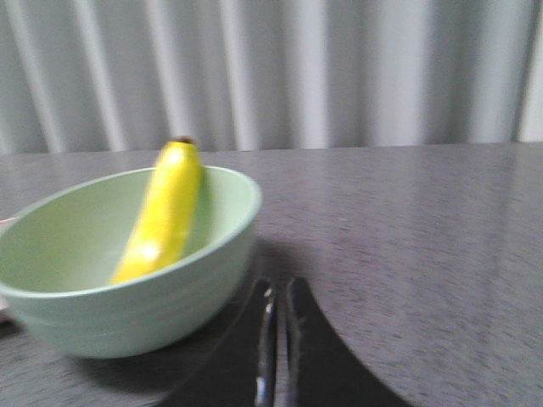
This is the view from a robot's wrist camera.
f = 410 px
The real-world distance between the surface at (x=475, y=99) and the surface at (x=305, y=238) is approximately 36.7 centimetres.
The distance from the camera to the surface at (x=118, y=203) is 39.8 centimetres.
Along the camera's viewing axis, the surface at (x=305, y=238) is 43.8 centimetres out.
